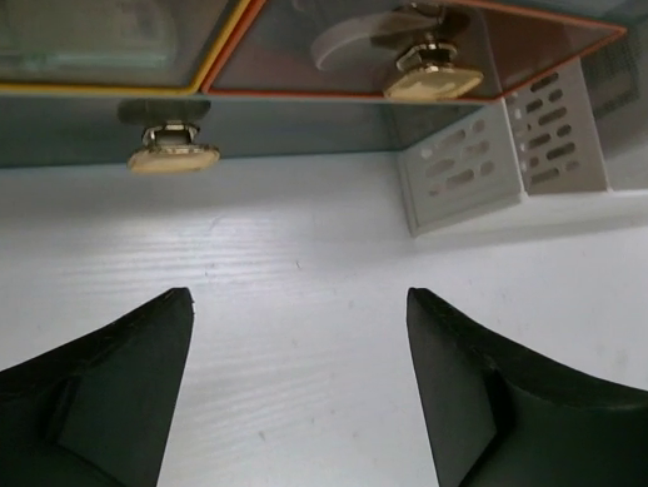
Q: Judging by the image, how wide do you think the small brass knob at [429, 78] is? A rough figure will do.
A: 3 cm
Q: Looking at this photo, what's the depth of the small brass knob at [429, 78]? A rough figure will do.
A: 18 cm
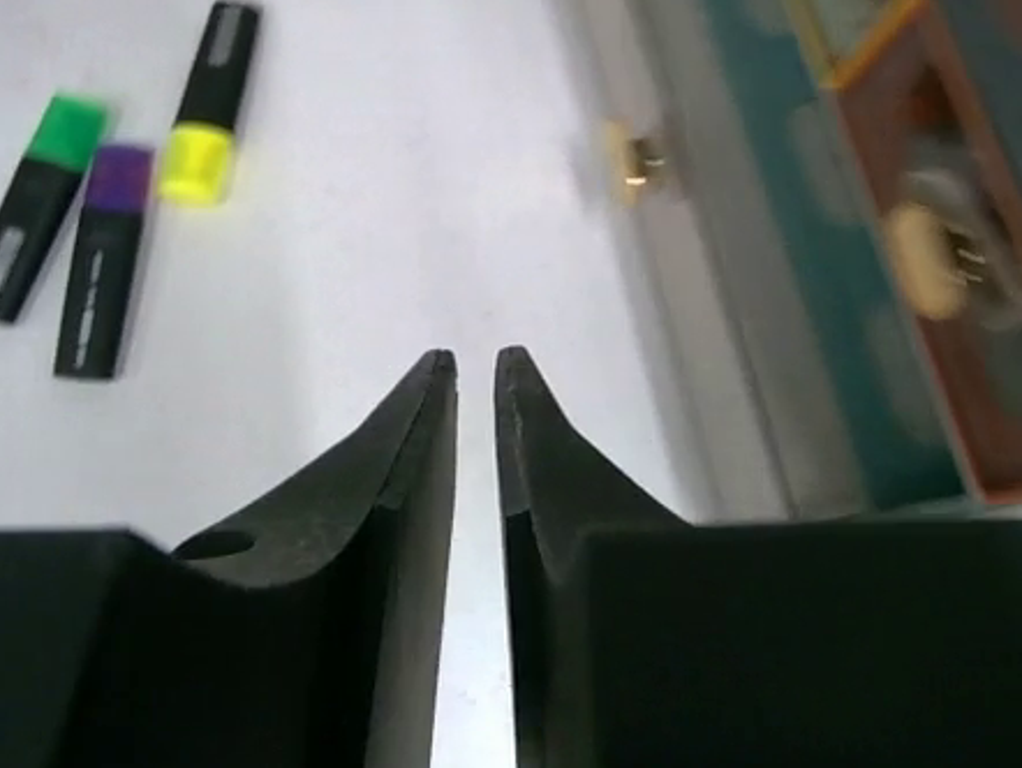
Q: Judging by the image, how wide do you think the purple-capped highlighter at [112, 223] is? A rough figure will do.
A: 3 cm
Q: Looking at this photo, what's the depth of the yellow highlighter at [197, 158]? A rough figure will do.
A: 41 cm
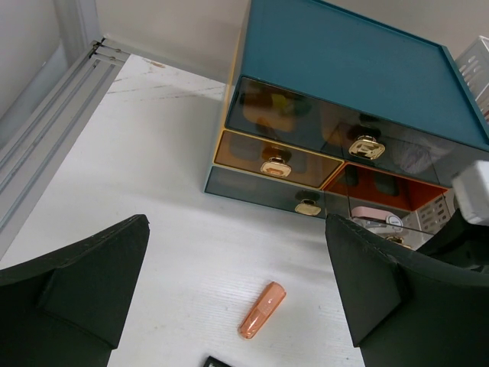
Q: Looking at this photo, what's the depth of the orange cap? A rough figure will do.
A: 41 cm
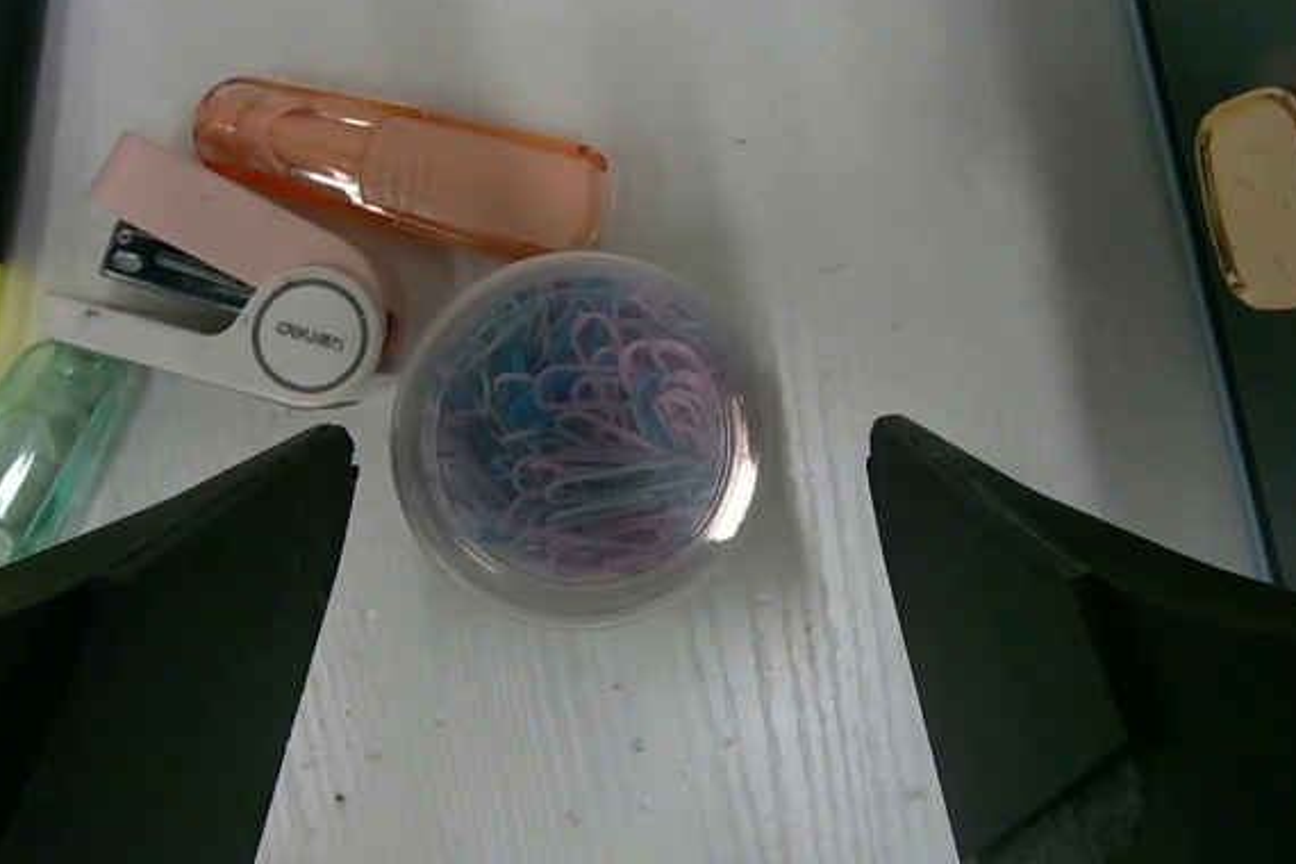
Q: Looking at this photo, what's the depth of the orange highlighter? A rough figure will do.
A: 18 cm
